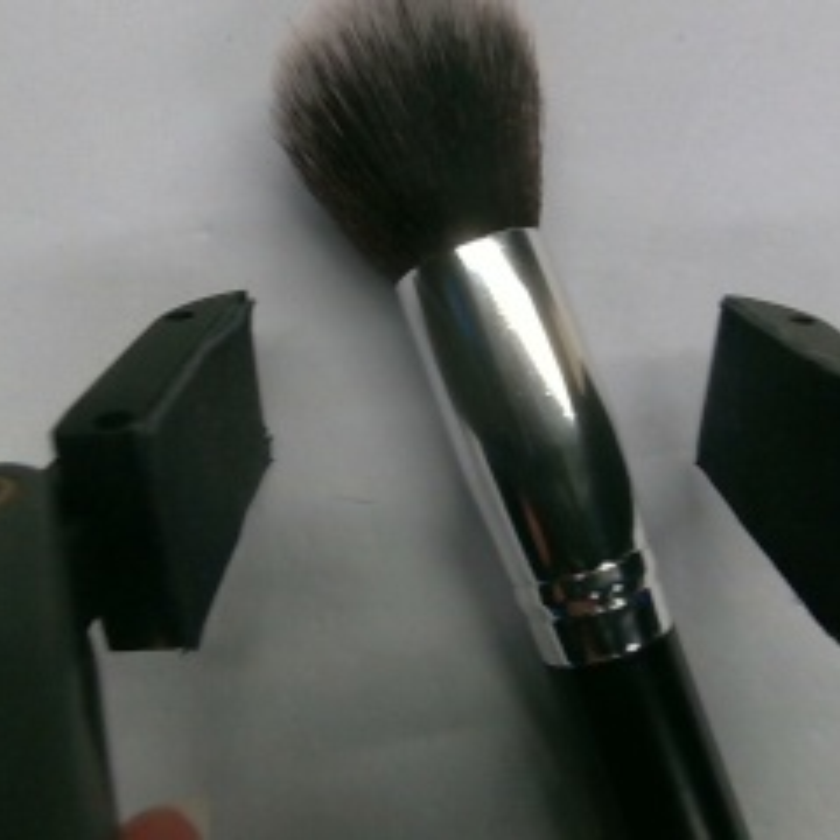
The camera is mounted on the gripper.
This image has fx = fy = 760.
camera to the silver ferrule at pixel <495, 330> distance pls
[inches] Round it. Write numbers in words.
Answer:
Three inches.
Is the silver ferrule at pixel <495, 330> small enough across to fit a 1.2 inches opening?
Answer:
Yes.
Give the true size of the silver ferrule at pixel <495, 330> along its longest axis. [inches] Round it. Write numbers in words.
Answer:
Two inches.
